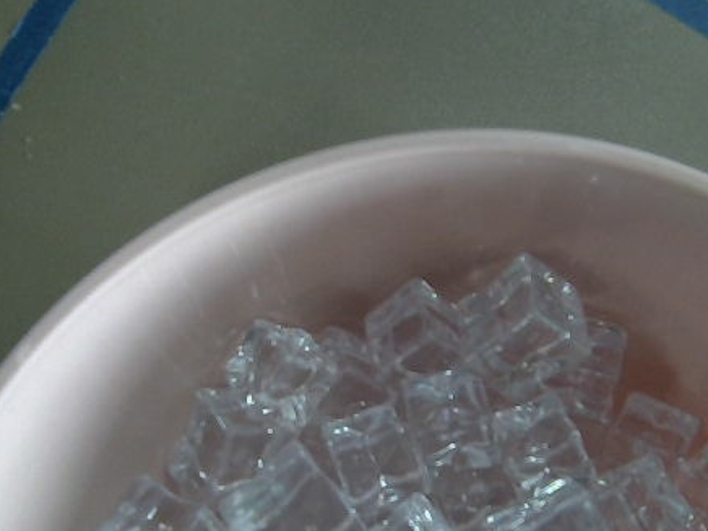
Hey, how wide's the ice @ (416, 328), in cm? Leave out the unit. 2.2
